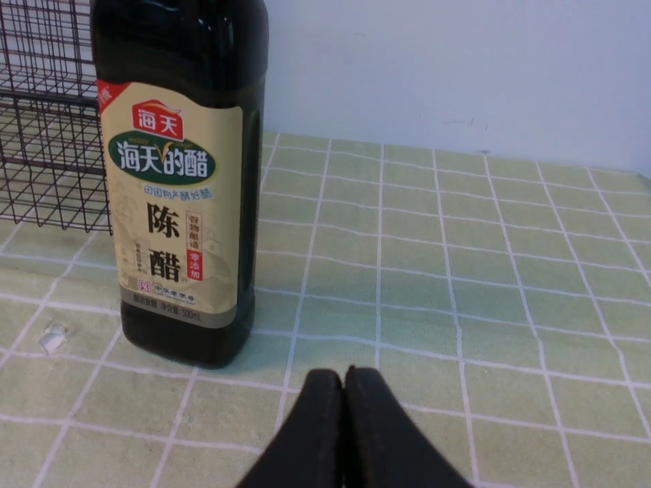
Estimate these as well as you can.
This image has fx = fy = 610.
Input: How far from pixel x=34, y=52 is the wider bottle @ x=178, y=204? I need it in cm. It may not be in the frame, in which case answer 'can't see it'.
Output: 37 centimetres
